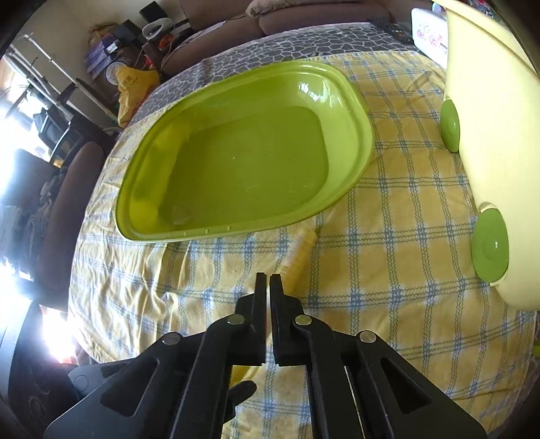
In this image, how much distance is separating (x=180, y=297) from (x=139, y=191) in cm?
13.7

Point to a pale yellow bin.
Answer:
(485, 101)

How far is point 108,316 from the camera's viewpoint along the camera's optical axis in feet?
0.695

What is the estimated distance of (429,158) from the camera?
0.143 metres

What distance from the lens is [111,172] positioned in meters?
0.368

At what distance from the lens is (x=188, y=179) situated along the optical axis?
242mm

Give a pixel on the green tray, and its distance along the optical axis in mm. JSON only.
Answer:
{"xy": [249, 148], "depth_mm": 222}

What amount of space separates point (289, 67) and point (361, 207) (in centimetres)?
19.0

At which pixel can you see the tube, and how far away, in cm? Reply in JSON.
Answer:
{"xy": [300, 256], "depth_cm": 15.3}

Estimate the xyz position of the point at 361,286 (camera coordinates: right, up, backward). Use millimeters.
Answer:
(68, -43, -131)

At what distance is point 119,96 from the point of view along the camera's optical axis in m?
0.899

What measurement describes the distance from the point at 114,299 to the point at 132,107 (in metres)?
1.122

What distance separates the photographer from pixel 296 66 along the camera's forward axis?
0.196 metres

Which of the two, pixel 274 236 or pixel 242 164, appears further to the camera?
pixel 242 164

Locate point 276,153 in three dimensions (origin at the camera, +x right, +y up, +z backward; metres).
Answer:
(0.012, 0.074, -0.207)

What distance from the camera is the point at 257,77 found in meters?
0.218

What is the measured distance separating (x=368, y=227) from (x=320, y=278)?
53mm

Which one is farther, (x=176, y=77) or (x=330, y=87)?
(x=176, y=77)

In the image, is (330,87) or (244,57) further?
(244,57)

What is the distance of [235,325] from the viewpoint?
73 mm
